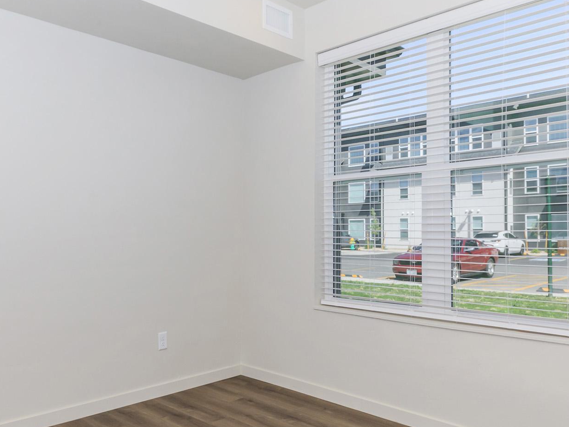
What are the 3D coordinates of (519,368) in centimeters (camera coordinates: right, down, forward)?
(116, 78, 282)

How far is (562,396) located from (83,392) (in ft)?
8.49

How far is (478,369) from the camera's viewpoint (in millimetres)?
2960

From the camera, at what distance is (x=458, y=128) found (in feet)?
10.4

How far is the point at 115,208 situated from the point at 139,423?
1.34m

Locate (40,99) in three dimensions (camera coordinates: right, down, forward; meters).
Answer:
(-1.43, -0.66, 2.98)

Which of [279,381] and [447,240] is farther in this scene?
[279,381]

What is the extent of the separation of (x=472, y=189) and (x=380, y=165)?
62 centimetres

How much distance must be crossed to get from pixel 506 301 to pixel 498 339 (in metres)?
0.20

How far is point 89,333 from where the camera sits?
3156mm

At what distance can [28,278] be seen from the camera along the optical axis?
2.87m

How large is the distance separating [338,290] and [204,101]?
1.69 m

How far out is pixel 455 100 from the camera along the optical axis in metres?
3.19

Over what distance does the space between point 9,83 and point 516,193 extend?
2.78 meters

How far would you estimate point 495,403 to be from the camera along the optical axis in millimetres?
2886

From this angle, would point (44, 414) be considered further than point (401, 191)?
No

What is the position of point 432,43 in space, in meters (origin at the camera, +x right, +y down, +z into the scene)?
(0.83, -0.98, 3.28)

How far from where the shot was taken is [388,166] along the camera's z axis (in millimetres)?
3466

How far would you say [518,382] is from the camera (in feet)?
9.25

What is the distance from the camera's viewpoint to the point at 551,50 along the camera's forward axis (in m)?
2.85

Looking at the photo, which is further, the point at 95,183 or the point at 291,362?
the point at 291,362
